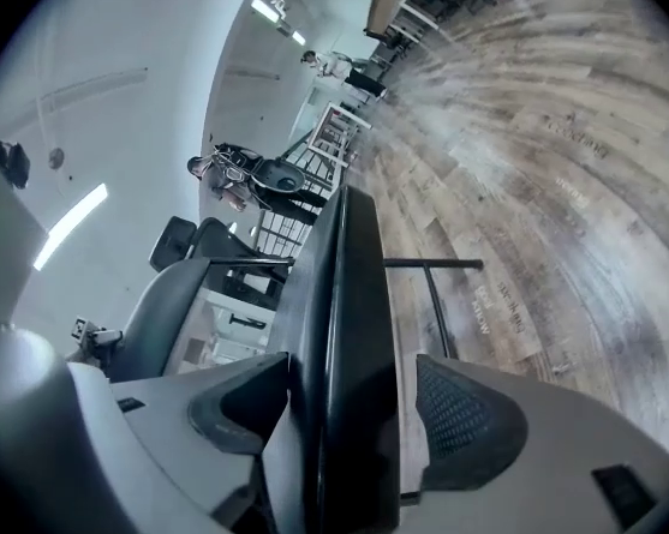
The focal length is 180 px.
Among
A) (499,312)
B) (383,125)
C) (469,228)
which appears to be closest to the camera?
(499,312)

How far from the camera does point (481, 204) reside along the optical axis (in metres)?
0.431

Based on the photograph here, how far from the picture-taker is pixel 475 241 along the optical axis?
1.400 ft

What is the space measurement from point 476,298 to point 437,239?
10.40 inches

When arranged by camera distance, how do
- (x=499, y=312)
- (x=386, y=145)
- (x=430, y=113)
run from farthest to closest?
(x=386, y=145)
(x=430, y=113)
(x=499, y=312)

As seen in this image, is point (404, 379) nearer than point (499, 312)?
No

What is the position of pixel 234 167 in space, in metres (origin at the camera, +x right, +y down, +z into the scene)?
(-0.895, -0.878, 1.393)

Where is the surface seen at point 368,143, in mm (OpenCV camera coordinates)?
(410, -1588, 2024)

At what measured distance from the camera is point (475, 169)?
47.6 cm

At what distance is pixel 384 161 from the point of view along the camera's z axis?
129.4cm

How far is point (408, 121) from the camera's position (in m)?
1.120

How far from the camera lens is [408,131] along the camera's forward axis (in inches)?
41.74

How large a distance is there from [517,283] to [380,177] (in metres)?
1.223

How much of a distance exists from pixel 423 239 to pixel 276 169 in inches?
60.03

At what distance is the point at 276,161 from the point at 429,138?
4.486 ft

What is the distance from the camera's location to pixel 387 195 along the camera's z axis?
1057 mm

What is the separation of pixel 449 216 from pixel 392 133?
132.6cm

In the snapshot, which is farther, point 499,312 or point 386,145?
point 386,145

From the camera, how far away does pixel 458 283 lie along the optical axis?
0.440 m

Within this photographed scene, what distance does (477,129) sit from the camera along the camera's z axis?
48.7 centimetres

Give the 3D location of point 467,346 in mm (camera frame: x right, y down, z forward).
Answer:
(319, 194, 351)

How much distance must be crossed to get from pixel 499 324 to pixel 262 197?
187.4 centimetres
